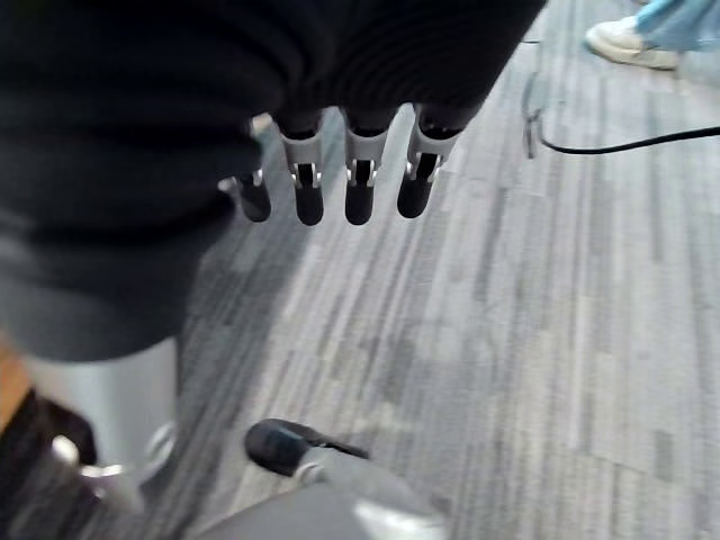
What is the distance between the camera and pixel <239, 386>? 57.4cm
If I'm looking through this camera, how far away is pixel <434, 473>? 51.6cm
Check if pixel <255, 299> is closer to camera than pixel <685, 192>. Yes
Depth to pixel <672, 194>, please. 74.8cm
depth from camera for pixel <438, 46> 6.9cm
